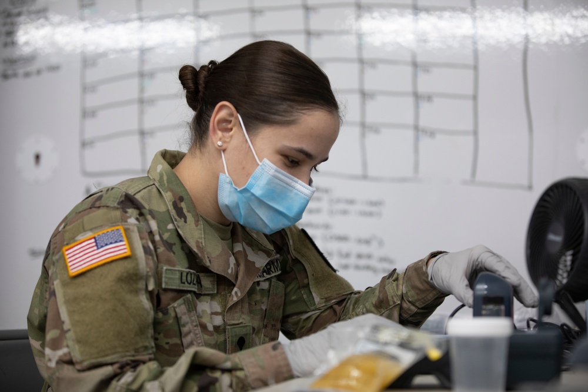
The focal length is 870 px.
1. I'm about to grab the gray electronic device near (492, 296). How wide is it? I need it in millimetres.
54 millimetres
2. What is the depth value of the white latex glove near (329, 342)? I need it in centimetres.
95.2 centimetres
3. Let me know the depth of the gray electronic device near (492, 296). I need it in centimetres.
97.3 centimetres
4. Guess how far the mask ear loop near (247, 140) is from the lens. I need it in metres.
1.168 metres
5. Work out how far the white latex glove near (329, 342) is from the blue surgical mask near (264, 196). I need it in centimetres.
27.8 centimetres
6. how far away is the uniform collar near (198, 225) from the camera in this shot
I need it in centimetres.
116.0 centimetres
